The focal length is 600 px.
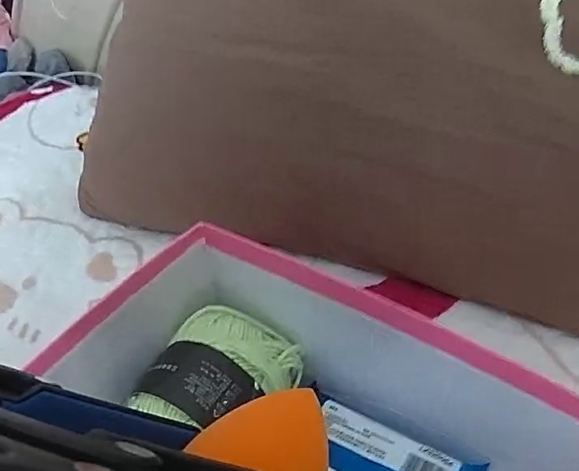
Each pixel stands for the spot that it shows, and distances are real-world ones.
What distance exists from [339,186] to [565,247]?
0.149 metres

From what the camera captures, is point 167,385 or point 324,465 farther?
point 167,385

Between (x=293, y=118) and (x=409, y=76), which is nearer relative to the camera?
(x=409, y=76)

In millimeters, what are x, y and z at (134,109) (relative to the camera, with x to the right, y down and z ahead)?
(-121, -104, 469)

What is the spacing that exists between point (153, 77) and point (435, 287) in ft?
0.853

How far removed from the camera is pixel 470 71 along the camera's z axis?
337 millimetres

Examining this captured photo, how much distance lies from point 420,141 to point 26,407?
28.8 centimetres

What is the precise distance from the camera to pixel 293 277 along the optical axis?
31.6cm

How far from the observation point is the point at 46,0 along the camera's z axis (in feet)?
2.796

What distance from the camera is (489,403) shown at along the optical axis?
0.270 metres

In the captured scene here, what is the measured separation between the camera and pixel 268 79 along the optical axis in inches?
15.88

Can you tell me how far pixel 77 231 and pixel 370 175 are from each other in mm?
271

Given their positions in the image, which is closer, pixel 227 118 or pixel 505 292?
pixel 505 292

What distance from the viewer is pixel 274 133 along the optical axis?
1.341 feet

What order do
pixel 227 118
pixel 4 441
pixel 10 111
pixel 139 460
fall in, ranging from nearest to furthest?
pixel 4 441
pixel 139 460
pixel 227 118
pixel 10 111

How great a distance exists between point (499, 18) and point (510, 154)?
8.0 centimetres

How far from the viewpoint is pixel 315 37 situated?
384 mm

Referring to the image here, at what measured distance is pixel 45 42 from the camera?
90.9cm

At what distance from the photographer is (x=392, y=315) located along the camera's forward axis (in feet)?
0.936

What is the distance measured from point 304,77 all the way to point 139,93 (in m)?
0.146

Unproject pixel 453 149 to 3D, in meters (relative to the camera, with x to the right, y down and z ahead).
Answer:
(0.097, -0.053, 0.353)

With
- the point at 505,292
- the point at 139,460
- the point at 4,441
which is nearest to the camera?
the point at 4,441

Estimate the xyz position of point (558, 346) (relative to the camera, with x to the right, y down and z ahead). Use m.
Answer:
(0.180, 0.066, 0.373)
